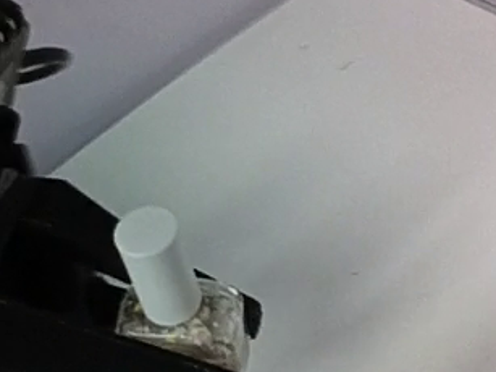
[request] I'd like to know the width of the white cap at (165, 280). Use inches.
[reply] In reality, the white cap at (165, 280) is 0.6 in wide.
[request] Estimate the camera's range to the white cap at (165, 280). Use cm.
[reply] Relative to the camera, the white cap at (165, 280) sits at a depth of 14.0 cm.
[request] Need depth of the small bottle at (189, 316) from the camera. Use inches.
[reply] In camera coordinates, the small bottle at (189, 316) has a depth of 6.0 in.
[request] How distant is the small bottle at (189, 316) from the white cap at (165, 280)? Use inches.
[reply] The distance separating the white cap at (165, 280) and the small bottle at (189, 316) is roughly 0.7 in.
